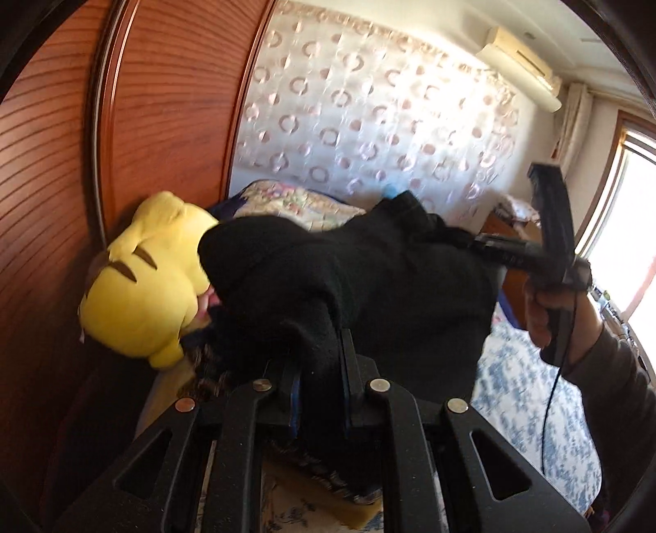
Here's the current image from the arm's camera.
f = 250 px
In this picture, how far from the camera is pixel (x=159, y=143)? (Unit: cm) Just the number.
42.9

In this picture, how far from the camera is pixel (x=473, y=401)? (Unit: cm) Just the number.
23.9

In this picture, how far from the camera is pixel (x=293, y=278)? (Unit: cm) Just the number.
9.4

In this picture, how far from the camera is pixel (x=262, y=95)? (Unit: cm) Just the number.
144.2

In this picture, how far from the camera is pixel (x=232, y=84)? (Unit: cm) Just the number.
63.9

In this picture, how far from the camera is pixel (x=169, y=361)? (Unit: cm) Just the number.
35.8

